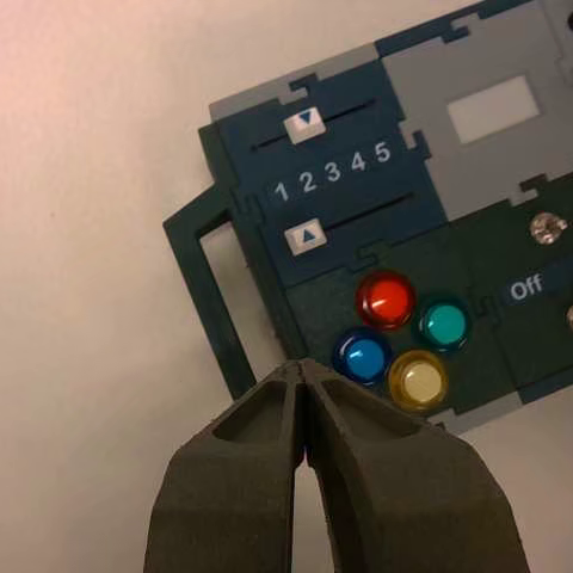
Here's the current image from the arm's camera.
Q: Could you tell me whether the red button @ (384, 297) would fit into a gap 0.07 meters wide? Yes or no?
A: Yes.
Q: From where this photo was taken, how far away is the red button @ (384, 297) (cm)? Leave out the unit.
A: 27.3
